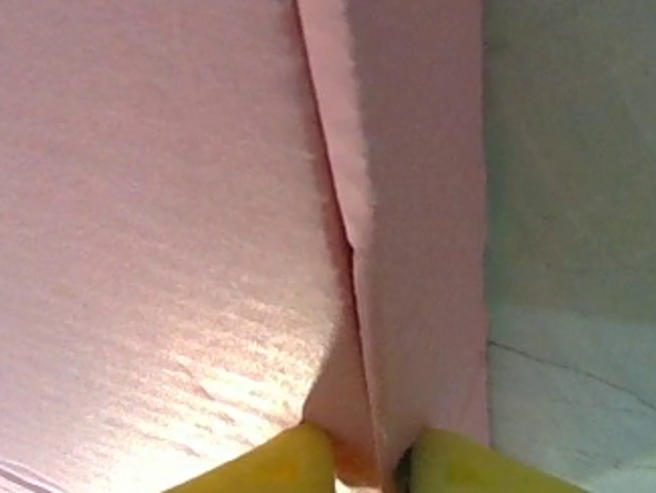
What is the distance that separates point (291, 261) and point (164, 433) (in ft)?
0.188

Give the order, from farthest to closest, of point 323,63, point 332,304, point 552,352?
point 552,352, point 332,304, point 323,63

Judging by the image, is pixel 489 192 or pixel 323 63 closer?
pixel 323 63

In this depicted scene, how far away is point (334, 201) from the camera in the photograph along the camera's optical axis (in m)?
0.073

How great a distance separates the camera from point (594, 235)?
0.089 m

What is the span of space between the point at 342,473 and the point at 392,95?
2.05 inches

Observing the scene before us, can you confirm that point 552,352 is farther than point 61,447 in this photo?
No

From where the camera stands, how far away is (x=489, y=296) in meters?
0.104

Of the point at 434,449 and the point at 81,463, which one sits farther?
the point at 81,463

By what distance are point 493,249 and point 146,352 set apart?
0.049 metres

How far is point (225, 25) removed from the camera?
66mm

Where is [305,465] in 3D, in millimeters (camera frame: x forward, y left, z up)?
(83, 2, -22)

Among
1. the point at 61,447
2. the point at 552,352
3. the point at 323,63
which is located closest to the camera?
the point at 323,63

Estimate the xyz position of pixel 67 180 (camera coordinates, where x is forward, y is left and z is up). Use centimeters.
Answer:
(9.3, 3.0, 0.8)

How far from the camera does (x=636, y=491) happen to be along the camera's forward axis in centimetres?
11.8

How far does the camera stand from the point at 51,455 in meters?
0.164

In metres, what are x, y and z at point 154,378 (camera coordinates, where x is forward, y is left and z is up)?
(0.115, 0.024, -0.018)

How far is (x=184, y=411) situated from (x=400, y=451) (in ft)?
0.132

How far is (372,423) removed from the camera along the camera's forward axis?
87mm

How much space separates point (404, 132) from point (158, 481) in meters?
0.097

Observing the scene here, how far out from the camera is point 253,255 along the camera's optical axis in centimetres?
8.4

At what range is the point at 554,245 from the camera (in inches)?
3.66

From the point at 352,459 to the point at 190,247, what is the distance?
3.2 centimetres
